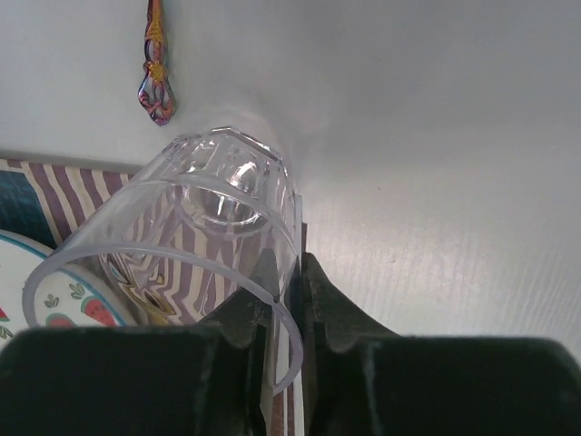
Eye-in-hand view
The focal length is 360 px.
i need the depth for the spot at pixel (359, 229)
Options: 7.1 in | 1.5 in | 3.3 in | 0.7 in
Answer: 7.1 in
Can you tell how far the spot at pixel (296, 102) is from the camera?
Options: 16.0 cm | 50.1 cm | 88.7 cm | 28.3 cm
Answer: 16.0 cm
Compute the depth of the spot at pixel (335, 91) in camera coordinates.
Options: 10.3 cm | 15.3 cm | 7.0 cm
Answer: 15.3 cm
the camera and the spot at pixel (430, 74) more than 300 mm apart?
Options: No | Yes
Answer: No
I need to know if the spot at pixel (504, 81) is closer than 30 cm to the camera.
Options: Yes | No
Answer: Yes
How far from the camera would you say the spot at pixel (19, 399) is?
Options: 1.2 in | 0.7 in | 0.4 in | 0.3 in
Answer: 1.2 in
